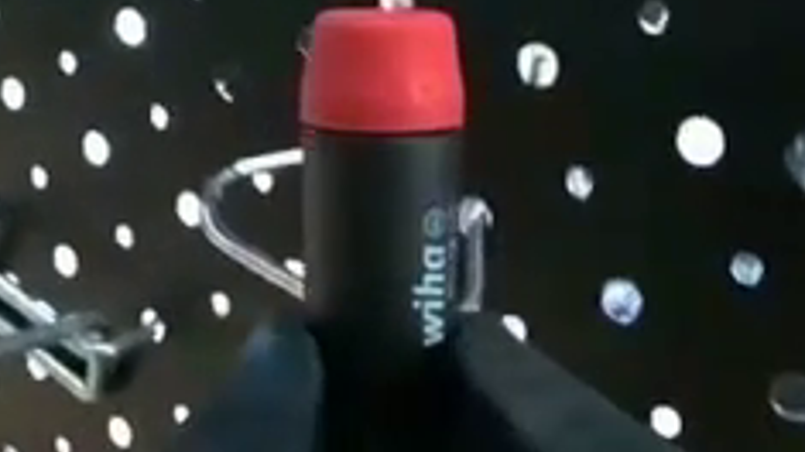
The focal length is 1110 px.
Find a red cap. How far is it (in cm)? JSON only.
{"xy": [378, 70], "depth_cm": 9.7}
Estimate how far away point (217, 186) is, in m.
0.195
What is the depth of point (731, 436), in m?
0.153
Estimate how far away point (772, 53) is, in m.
0.144
